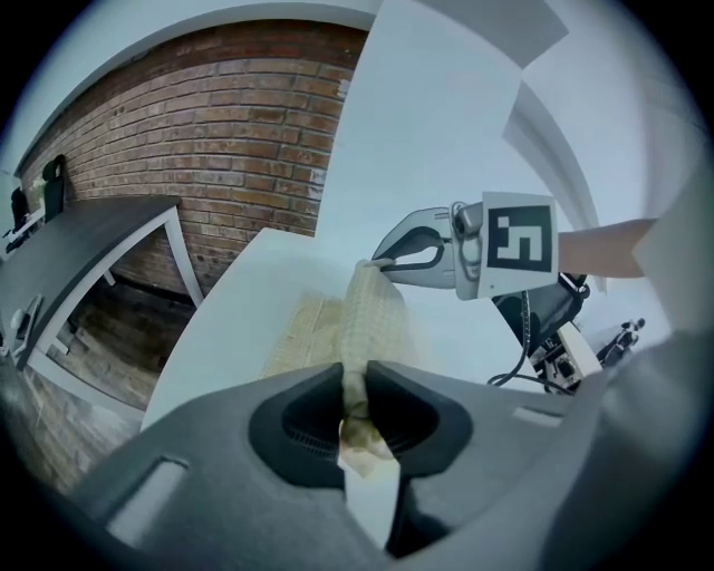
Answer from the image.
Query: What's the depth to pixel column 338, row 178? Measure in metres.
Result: 0.378 m
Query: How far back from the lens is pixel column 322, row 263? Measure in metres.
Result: 0.398 m
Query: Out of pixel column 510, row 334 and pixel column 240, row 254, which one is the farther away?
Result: pixel column 510, row 334
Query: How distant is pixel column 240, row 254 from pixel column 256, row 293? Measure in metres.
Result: 0.132 m
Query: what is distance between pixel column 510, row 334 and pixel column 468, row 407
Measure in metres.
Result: 0.552 m
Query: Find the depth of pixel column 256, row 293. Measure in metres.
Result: 0.270 m
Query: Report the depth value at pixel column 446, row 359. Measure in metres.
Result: 0.273 m
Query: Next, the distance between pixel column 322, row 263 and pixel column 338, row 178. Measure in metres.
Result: 0.215 m
